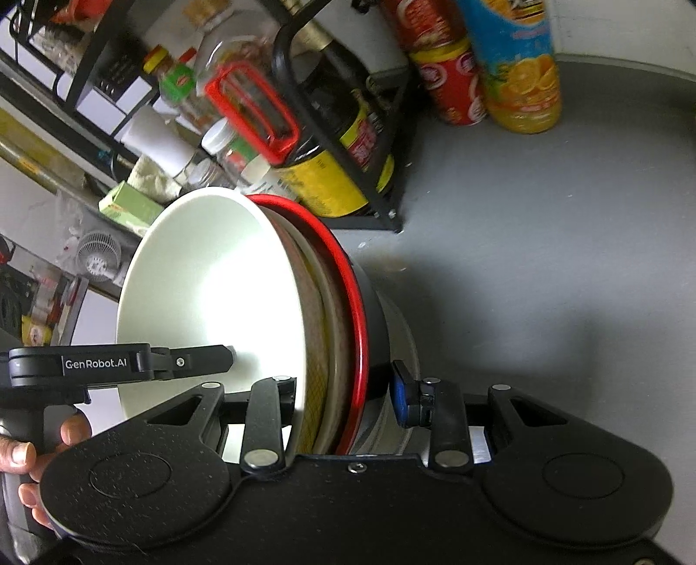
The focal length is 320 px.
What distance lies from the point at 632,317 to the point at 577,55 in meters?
0.277

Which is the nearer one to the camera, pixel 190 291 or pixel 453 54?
pixel 190 291

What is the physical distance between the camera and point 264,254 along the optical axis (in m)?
0.170

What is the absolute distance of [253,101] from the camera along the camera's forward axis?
21.2cm

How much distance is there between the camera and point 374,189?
0.825 ft

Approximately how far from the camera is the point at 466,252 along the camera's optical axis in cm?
25.9

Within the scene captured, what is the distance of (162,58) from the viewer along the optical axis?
229mm

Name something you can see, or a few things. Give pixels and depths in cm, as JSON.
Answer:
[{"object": "white bowl", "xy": [209, 296], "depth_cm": 18.1}, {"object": "orange juice bottle", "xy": [518, 74], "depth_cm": 20.7}]

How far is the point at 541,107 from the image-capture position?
23.3 centimetres

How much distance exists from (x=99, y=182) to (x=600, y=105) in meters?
1.441

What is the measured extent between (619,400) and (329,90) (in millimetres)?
313

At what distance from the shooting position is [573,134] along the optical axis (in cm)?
24.4

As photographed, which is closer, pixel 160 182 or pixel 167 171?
pixel 167 171

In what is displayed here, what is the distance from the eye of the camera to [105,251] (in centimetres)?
96.3

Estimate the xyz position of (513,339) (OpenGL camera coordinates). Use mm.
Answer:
(114, -38, -215)

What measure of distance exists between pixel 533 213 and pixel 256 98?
244 millimetres

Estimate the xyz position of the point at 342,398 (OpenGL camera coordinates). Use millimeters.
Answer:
(-5, -37, -105)

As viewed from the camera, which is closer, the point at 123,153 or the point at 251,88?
the point at 251,88
